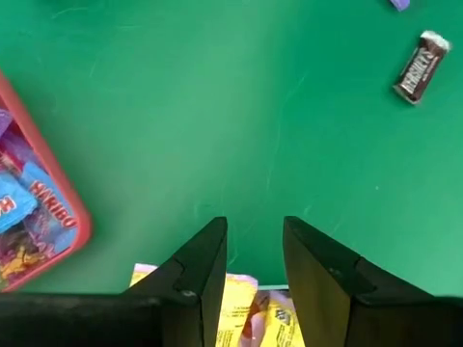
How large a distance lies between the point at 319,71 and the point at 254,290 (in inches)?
8.57

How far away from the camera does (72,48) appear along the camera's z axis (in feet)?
0.896

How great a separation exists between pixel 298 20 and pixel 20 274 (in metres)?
0.333

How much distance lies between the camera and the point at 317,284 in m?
0.074

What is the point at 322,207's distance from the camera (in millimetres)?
284

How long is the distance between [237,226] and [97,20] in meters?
0.227

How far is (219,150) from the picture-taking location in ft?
0.912

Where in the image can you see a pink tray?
(48, 183)

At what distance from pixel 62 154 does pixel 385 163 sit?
0.292 meters

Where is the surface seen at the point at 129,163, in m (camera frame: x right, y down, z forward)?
(-0.087, -0.009, 0.263)

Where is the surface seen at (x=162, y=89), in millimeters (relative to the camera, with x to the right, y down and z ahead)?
(-63, -76, 280)

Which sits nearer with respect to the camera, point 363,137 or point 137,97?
point 137,97

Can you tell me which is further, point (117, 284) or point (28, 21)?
point (28, 21)

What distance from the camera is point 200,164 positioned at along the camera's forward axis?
0.895 feet

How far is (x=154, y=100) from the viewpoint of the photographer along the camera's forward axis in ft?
0.907

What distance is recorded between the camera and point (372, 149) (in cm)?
30.2

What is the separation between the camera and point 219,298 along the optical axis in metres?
0.082

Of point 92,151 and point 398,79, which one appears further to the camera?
point 398,79
